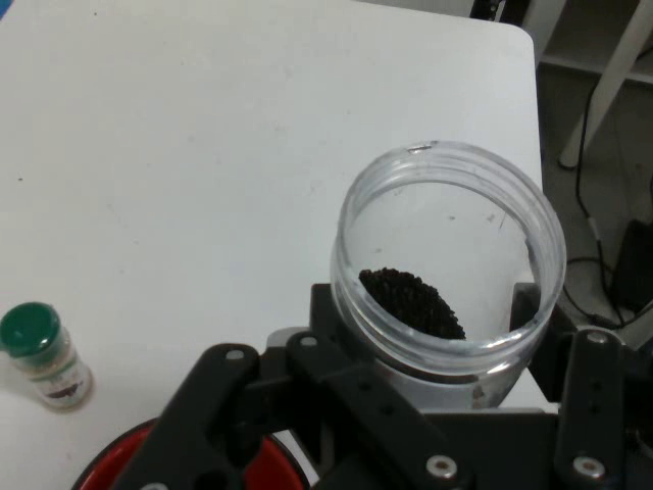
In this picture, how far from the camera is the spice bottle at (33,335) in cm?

Around 38.2 cm.

